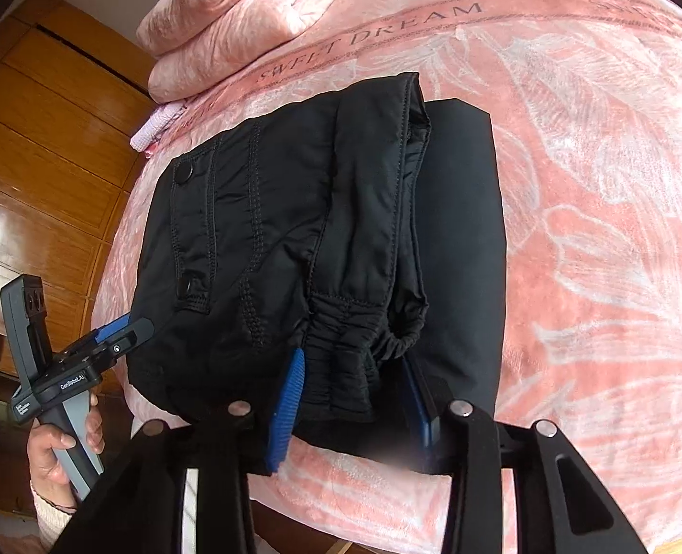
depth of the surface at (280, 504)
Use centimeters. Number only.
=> 16.5
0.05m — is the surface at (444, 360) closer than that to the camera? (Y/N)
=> N.
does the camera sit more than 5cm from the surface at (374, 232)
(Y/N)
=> Y.
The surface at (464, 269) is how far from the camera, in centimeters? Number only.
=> 11.8
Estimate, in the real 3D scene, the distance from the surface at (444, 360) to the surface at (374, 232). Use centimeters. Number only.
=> 6.0
